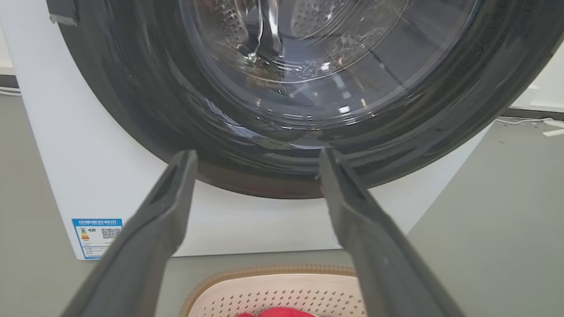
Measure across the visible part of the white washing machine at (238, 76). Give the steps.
True span ≈ 53.1 cm
Opposite edges: (17, 76), (534, 76)
Apparent span = 534 - 17 = 517 px
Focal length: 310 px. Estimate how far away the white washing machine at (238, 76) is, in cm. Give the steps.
Depth = focal length * true span / apparent span = 310 * 53.1 / 517 = 31.8 cm
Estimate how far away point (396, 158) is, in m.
0.37
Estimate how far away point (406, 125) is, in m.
0.35
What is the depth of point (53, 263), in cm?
45.4
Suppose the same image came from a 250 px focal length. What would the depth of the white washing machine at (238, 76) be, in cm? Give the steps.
Depth = focal length * true span / apparent span = 250 * 53.1 / 517 = 25.7 cm
